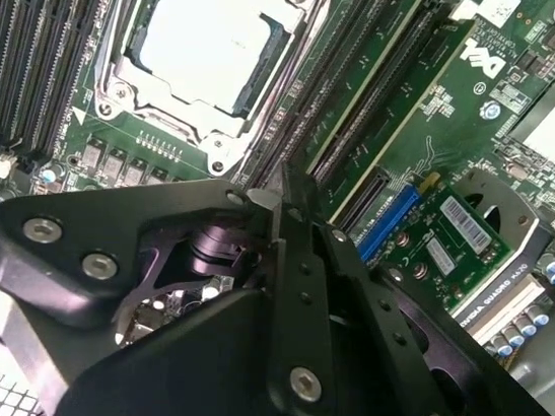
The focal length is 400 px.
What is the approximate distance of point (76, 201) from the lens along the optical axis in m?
0.083

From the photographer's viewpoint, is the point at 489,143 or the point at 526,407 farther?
the point at 489,143

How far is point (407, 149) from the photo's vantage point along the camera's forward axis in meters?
0.188

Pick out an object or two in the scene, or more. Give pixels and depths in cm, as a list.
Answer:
- square silver processor (207, 39): 15.7 cm

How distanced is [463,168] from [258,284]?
13.4 centimetres

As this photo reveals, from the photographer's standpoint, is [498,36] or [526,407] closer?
[526,407]

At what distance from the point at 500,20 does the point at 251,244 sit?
0.447ft

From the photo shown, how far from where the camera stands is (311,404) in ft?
0.204

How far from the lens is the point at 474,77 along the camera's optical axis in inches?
6.78

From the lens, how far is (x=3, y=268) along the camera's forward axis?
0.066 meters

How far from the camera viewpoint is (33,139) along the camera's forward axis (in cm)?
18.1

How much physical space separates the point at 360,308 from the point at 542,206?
0.510ft

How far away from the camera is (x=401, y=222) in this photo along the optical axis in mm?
191

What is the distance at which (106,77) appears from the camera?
0.550 feet

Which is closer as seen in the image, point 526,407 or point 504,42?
point 526,407

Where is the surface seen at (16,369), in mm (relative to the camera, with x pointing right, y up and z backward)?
(-49, -30, -73)

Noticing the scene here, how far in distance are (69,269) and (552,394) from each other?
0.831 feet

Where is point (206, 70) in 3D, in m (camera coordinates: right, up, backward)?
(-0.029, 0.056, -0.163)
